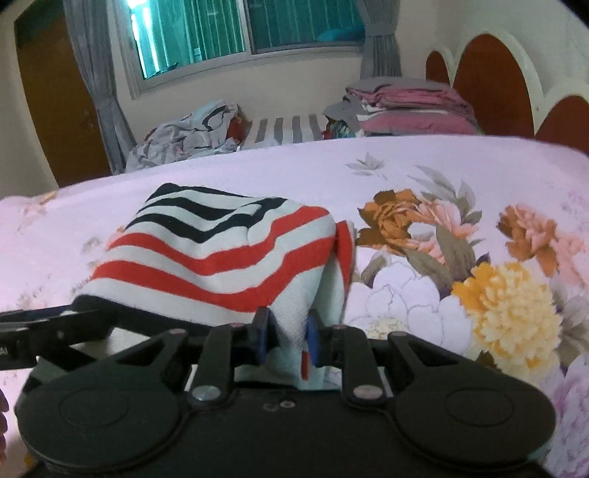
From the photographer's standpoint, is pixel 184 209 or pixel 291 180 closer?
pixel 184 209

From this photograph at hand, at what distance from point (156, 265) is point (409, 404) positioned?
0.186m

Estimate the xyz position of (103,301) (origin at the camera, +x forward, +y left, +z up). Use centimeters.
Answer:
(15.7, 13.2, -3.7)

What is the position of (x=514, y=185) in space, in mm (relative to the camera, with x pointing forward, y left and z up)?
(274, -309, 88)

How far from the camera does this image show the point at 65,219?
15.22 inches

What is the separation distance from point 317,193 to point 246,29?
165.3 cm

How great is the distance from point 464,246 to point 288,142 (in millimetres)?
1134

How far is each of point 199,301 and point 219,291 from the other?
0.059ft

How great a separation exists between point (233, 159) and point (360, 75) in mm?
1467

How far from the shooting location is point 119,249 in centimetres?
19.0

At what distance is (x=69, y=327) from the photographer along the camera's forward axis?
0.364ft

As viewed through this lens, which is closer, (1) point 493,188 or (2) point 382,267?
(2) point 382,267

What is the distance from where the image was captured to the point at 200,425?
4.5cm

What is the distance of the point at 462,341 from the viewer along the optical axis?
158 millimetres

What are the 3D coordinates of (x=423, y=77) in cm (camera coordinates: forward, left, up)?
(135.2, -85.3, 110.8)

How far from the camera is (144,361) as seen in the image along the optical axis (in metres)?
0.071

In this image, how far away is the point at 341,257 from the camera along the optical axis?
218mm

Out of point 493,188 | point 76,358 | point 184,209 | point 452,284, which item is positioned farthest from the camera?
point 493,188

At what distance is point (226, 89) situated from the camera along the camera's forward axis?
4.876 ft

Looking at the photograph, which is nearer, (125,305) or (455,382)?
(455,382)

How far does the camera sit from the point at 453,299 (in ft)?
0.608

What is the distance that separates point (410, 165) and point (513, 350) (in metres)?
0.280

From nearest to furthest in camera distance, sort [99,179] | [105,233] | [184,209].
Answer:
[184,209] → [105,233] → [99,179]
